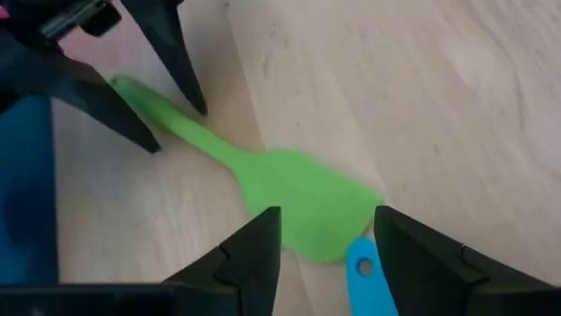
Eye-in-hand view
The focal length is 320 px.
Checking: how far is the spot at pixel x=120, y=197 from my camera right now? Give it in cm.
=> It's about 19.8 centimetres away.
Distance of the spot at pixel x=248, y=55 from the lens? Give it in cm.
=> 18.9 centimetres or so.
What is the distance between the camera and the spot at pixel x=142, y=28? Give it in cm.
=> Roughly 16.4 centimetres.
